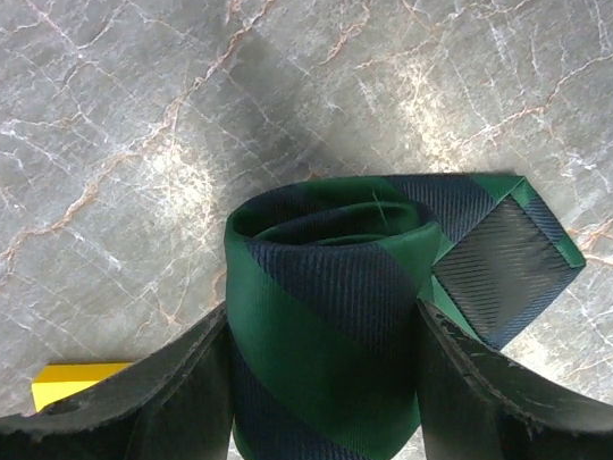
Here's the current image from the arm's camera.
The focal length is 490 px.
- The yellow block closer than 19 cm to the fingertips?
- yes
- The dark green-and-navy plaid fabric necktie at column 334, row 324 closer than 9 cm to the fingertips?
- yes
